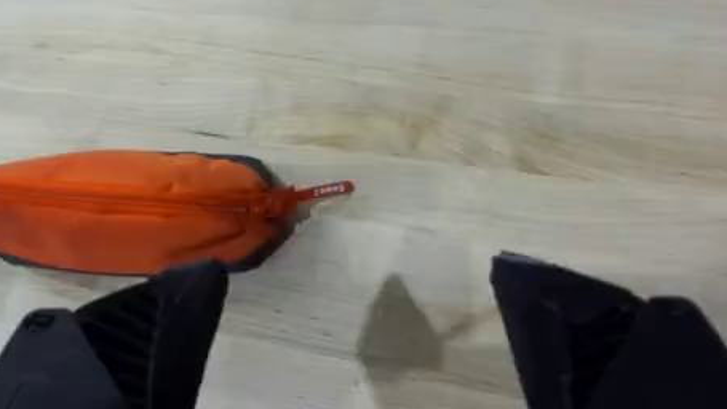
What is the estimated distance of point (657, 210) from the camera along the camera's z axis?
1.137 feet

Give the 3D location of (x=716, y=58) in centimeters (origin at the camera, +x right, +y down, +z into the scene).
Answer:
(21.1, -8.7, 35.5)

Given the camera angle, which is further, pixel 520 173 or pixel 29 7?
pixel 29 7

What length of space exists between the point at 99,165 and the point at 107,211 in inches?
1.29

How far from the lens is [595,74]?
0.370 meters

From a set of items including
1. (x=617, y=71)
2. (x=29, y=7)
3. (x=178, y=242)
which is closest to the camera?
(x=178, y=242)

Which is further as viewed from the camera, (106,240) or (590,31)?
(590,31)

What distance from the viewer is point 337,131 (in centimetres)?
40.1

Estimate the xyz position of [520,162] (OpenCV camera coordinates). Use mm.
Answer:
(98, -26, 370)

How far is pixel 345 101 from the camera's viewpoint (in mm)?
405

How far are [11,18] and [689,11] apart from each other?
0.507 metres

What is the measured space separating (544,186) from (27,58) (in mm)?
414

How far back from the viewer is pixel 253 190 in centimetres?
35.1

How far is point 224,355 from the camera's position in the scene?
390mm

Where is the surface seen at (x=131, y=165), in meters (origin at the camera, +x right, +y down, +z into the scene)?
(-0.136, -0.023, 0.342)

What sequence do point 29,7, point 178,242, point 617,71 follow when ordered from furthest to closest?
point 29,7 > point 617,71 > point 178,242

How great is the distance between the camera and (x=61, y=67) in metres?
0.466

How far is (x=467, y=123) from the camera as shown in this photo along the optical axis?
1.254 feet

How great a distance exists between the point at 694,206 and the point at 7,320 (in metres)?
0.478

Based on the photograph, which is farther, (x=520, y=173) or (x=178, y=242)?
(x=520, y=173)

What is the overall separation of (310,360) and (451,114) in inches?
7.29

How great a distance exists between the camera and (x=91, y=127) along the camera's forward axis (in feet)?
1.472

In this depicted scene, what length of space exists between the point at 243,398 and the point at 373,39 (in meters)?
0.259
